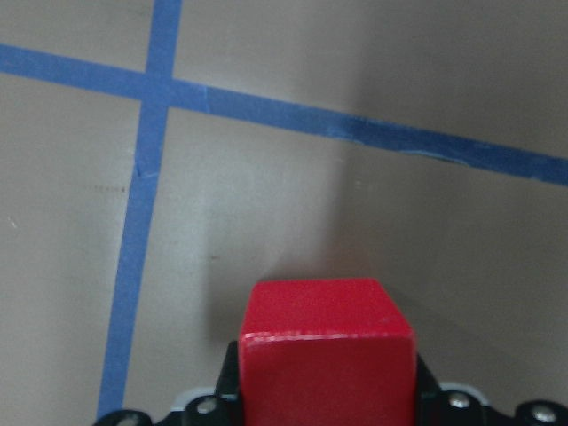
What's the depth to pixel (419, 208)?
(A) 161 mm
(B) 101 mm
=> (A)
Camera-to-pixel (178, 235) range?
(A) 102 mm
(B) 64 mm
(C) 163 mm
(D) 260 mm
=> (C)
Tell me the distance from the viewpoint to pixel (414, 390).
(A) 361 mm
(B) 201 mm
(C) 648 mm
(D) 112 mm
=> (D)
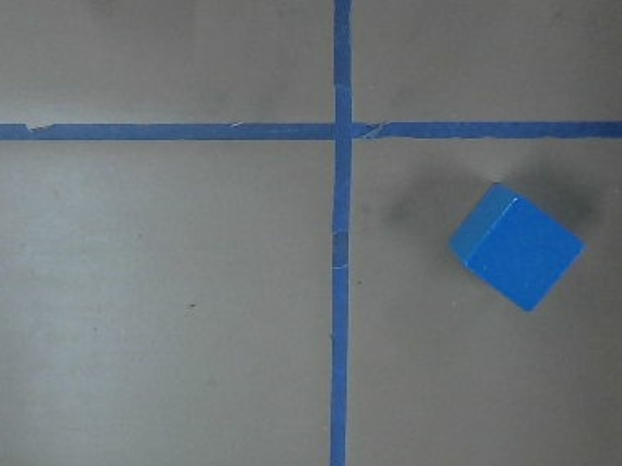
What's the depth to pixel (12, 15)?
(A) 440 mm
(B) 1144 mm
(C) 709 mm
=> (A)
Camera-to-pixel (191, 409) range?
(A) 928 mm
(B) 493 mm
=> (B)
Tell me the distance from the viewpoint to pixel (297, 279).
(A) 298 mm
(B) 755 mm
(C) 475 mm
=> (C)
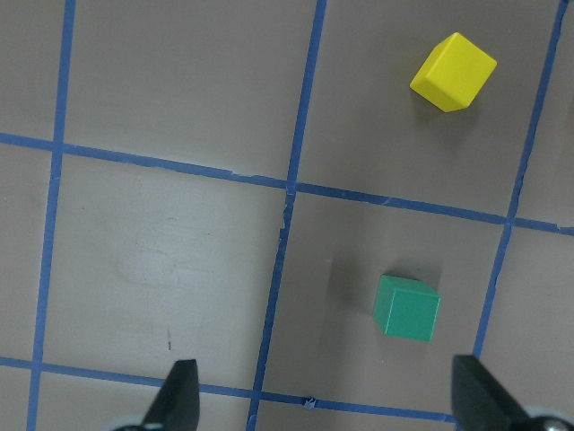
What's the depth to pixel (213, 72)?
(A) 421 mm
(B) 203 mm
=> (A)
Camera-to-pixel (477, 108) range?
(A) 132 mm
(B) 439 mm
(C) 802 mm
(D) 241 mm
=> (B)
Tell me the distance from the viewpoint to pixel (221, 187).
(A) 155 mm
(B) 438 mm
(C) 219 mm
(D) 310 mm
=> (B)
